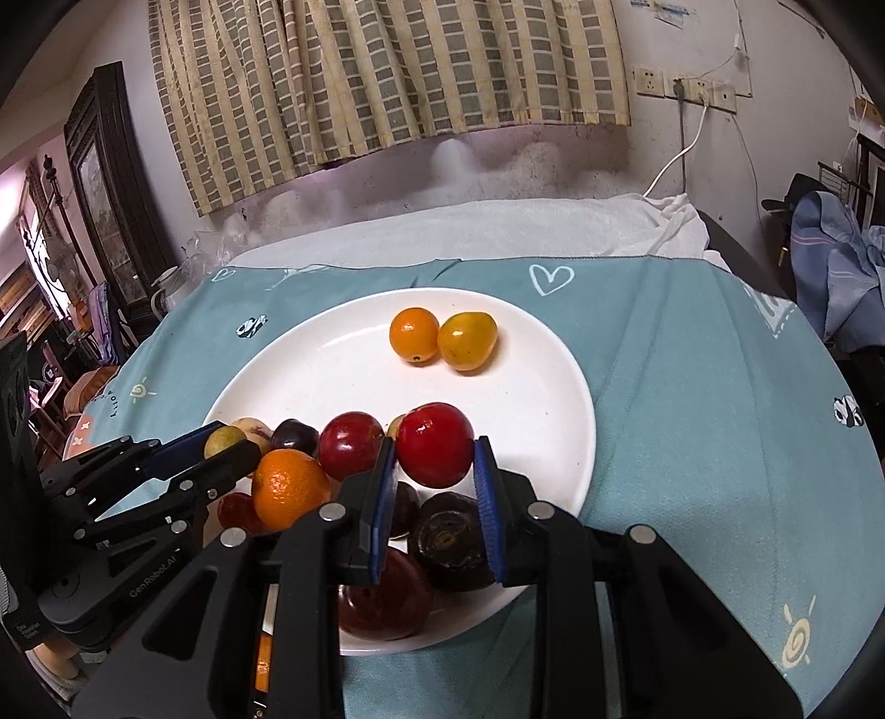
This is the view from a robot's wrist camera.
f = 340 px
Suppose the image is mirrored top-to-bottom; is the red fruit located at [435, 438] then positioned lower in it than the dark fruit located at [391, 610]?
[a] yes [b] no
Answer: [a] yes
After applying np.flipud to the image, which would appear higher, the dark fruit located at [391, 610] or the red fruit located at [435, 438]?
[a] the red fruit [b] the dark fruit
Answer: [b] the dark fruit
